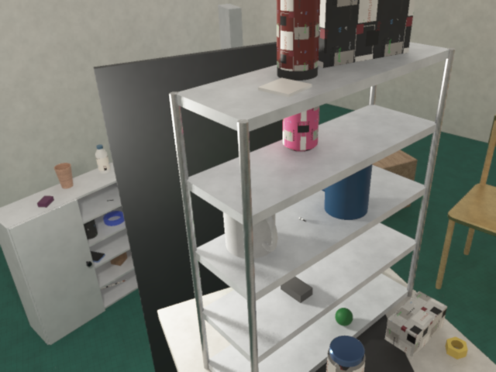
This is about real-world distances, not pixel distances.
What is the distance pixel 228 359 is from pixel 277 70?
1.958 ft

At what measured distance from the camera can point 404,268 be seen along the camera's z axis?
2623mm

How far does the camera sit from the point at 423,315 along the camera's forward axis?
1.004m

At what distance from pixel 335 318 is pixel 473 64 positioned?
11.489 ft

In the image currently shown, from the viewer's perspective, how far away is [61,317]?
2232mm

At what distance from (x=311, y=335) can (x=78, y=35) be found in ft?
9.126

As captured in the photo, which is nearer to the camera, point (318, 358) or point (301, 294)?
point (301, 294)

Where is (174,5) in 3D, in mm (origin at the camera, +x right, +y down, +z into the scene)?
(-563, -1391, 3596)

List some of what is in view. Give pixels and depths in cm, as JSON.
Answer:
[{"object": "jar", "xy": [346, 355], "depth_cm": 81.9}, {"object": "nut", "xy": [455, 351], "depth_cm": 97.1}]

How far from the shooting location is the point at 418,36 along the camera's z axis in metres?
4.058

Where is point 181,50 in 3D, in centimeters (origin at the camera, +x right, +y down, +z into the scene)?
(-53.6, -109.3, 378.1)

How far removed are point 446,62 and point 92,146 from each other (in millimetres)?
3002

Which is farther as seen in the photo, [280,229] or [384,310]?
[384,310]

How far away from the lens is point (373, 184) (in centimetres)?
101.2

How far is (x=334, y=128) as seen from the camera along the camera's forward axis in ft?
3.028

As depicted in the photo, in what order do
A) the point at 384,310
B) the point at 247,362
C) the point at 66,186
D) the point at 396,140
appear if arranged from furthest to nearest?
the point at 66,186
the point at 384,310
the point at 247,362
the point at 396,140

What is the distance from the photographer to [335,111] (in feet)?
15.753

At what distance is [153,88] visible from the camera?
122.3 centimetres
